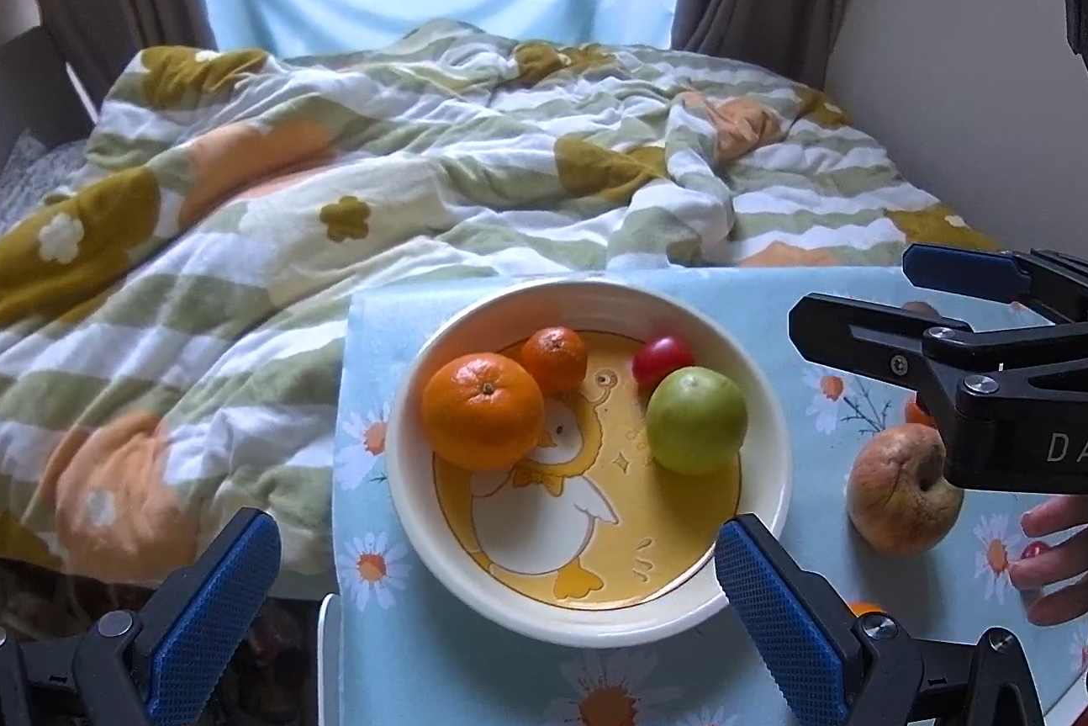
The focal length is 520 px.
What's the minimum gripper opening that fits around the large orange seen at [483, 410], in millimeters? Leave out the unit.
57
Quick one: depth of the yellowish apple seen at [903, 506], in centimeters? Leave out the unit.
19.1
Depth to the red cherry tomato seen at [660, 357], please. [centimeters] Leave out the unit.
27.3
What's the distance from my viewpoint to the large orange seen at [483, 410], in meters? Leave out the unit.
0.230
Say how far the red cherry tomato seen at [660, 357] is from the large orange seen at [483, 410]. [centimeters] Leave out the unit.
10.6
